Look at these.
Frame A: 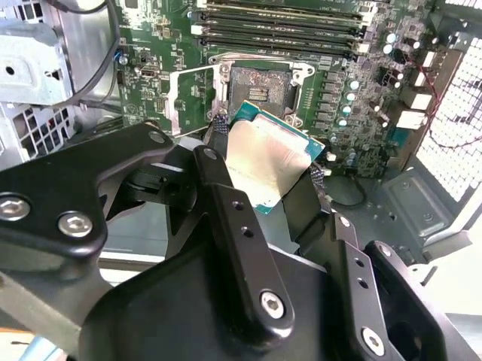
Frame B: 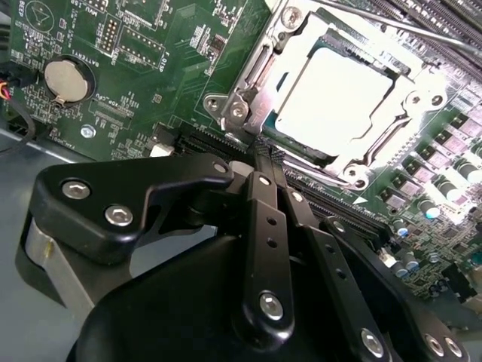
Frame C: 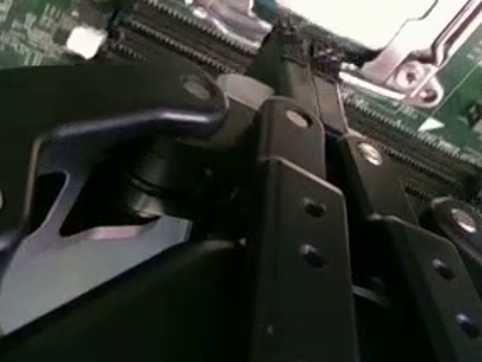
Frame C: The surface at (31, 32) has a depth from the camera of 21.3 cm.
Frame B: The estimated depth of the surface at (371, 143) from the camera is 15.1 cm.
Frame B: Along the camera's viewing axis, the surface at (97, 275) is 6.6 cm out.
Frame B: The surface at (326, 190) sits 17.4 cm from the camera.
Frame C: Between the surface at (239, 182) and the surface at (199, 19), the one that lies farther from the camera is the surface at (199, 19).
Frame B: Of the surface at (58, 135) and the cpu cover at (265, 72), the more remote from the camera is the surface at (58, 135).
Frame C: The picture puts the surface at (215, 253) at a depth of 8.7 cm.
